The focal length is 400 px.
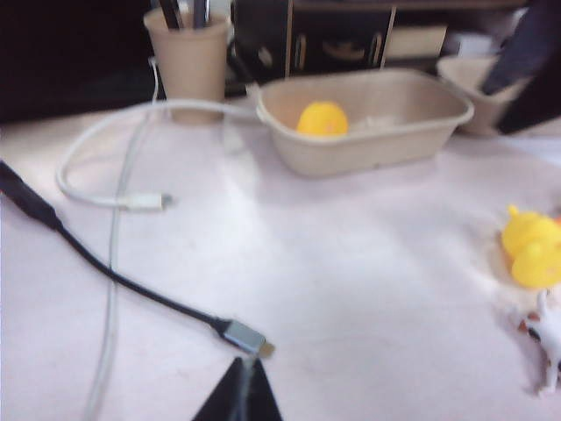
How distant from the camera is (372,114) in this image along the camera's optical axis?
1.360 ft

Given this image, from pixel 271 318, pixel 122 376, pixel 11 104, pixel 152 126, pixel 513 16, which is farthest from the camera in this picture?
pixel 513 16

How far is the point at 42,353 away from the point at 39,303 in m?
0.035

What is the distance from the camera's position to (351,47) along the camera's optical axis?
0.386m

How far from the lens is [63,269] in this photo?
25.1 centimetres

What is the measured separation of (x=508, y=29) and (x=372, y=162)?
0.871 ft

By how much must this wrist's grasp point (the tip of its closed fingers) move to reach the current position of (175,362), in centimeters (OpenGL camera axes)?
(-4.9, -4.1, -11.3)

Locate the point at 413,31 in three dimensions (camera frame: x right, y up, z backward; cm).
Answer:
(13.5, 19.5, -43.1)

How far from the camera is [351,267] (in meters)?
0.263

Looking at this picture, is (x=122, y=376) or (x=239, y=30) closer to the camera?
(x=122, y=376)

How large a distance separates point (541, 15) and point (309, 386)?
25.7 cm

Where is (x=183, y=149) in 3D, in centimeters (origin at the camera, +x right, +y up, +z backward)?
(-9.5, 5.7, -36.4)

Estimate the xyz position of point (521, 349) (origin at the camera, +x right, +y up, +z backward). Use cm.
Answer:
(12.9, -7.7, -22.2)

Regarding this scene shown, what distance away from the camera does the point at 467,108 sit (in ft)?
1.144

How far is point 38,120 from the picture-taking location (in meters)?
0.390

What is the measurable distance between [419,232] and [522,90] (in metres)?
0.120

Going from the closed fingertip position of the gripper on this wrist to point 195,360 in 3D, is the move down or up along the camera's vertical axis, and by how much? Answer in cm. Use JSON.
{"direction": "down", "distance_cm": 4.0}

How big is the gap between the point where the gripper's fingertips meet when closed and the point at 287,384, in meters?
0.117

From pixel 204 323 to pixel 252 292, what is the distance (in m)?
0.034

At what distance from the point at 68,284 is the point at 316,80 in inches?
10.58

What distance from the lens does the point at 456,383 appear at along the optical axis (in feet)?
0.673

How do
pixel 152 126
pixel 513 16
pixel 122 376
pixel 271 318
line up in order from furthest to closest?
pixel 513 16, pixel 152 126, pixel 271 318, pixel 122 376

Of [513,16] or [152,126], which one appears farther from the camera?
[513,16]

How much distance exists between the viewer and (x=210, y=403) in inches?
3.16

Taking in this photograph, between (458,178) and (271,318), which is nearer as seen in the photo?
(271,318)

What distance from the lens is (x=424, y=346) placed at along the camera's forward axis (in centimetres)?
22.1

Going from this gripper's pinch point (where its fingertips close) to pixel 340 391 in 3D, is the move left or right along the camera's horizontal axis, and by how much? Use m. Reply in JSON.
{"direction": "right", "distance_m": 0.035}
